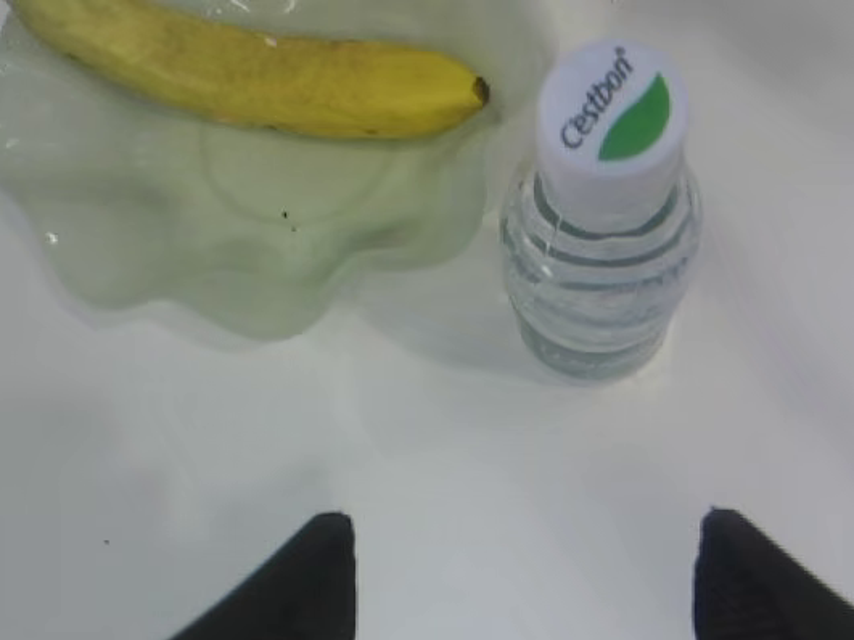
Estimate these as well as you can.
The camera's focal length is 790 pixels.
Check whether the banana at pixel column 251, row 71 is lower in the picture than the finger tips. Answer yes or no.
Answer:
No.
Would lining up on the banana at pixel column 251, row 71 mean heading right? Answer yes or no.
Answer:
no
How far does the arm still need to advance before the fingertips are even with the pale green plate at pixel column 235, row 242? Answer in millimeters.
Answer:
Along the tool axis, the pale green plate at pixel column 235, row 242 sits beyond the tool tip by 243 mm.
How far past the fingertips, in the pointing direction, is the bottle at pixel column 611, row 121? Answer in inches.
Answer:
In the pointing direction, the distance still to close between the jaws and the bottle at pixel column 611, row 121 is 2.7 in.
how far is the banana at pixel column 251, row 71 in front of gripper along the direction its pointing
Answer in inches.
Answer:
The fingertips would come level with the banana at pixel column 251, row 71 after a forward move of 10.0 in.
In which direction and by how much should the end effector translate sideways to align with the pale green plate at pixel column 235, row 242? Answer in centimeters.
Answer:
Lining my fingers up with the pale green plate at pixel column 235, row 242 takes a sideways move of 12.4 cm left.
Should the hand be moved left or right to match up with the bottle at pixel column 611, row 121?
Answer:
In the photo, the bottle at pixel column 611, row 121 is found to the right of the gripper.
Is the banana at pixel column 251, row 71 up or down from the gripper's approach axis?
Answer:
To aim directly at the banana at pixel column 251, row 71, the end effector must shift, in its own frame, up.
